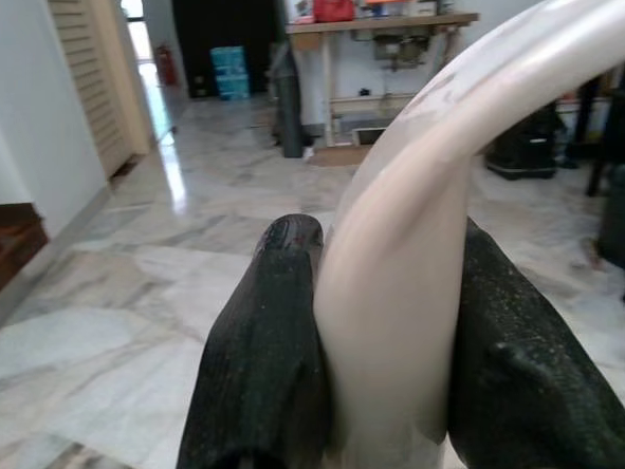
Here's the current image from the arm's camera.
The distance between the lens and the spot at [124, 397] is 100.3 centimeters.
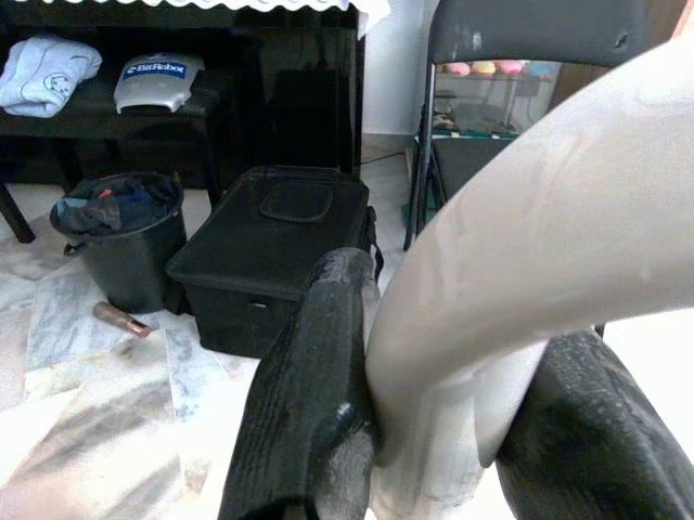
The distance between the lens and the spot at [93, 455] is 83.4 centimeters.
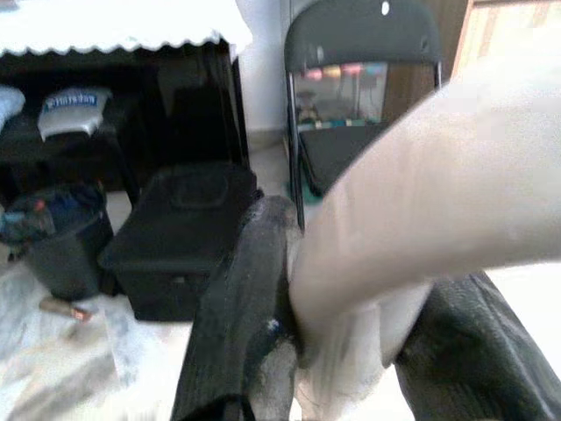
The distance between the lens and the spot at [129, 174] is 110.7 centimeters.
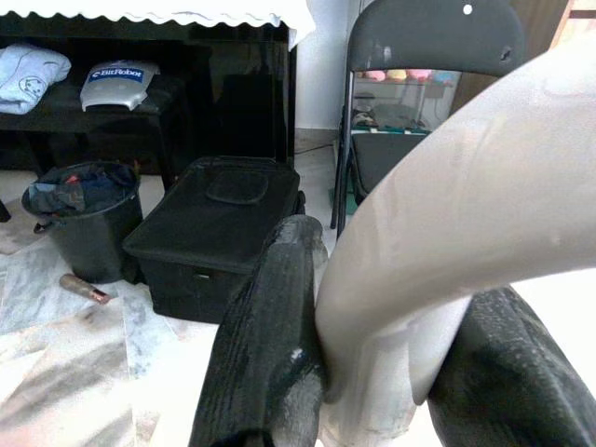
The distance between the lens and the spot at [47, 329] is 95.9 centimeters.
